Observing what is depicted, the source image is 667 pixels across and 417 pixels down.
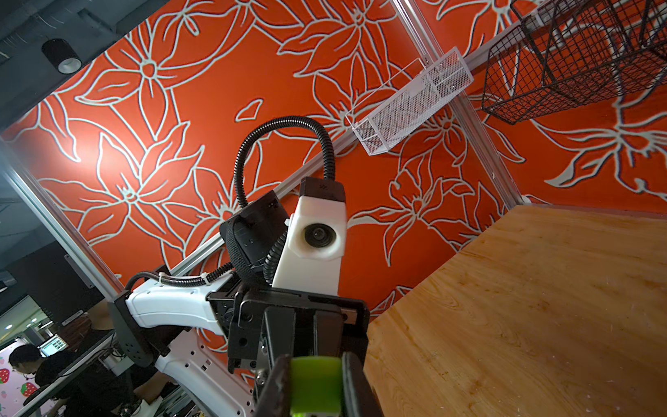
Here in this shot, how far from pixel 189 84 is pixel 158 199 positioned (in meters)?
0.287

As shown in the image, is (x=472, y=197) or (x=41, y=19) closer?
(x=472, y=197)

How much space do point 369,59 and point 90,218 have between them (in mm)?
825

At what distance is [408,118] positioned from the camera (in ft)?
2.148

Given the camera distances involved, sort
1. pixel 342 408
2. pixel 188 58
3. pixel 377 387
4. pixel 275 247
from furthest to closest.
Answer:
pixel 188 58 > pixel 377 387 > pixel 275 247 > pixel 342 408

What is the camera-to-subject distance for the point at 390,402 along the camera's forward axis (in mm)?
514

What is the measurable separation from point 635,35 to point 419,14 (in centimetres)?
45.0

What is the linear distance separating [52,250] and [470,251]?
1.142m

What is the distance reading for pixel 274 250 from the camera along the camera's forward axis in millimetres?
221

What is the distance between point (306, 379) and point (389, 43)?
830 mm

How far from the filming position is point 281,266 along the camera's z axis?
201 millimetres

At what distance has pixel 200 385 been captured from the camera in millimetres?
426

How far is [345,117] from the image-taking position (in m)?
0.753

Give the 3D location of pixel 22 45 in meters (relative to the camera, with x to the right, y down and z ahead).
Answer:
(-2.178, -1.059, 1.803)

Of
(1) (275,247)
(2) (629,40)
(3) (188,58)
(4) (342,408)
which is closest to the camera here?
(4) (342,408)

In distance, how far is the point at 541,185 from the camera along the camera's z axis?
73.5cm

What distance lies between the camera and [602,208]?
0.624 meters

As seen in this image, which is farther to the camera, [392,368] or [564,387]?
[392,368]

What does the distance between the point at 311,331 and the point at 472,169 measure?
79.6 cm

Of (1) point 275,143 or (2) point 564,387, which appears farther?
(1) point 275,143

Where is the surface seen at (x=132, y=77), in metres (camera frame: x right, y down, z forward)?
(-0.501, -0.303, 0.658)

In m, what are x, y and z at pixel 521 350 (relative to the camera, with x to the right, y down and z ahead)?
(0.299, 0.212, 0.454)

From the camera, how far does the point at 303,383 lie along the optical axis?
0.084 m
